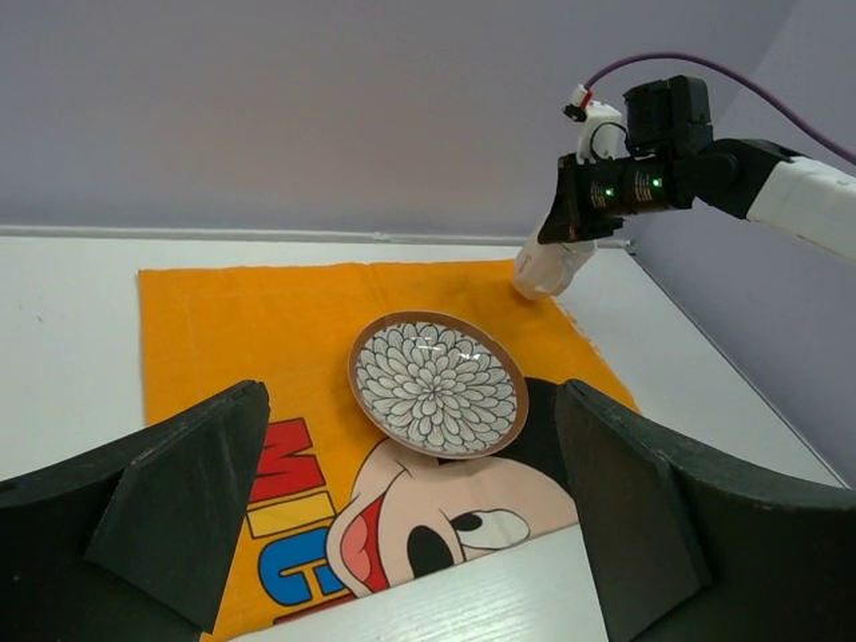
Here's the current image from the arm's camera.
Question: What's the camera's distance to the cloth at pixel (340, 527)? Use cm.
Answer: 45.4 cm, roughly.

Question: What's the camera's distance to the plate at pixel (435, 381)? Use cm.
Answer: 60.1 cm, roughly.

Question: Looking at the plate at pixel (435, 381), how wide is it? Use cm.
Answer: Somewhere near 20.3 cm.

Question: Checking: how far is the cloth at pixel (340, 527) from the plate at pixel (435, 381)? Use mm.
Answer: About 203 mm apart.

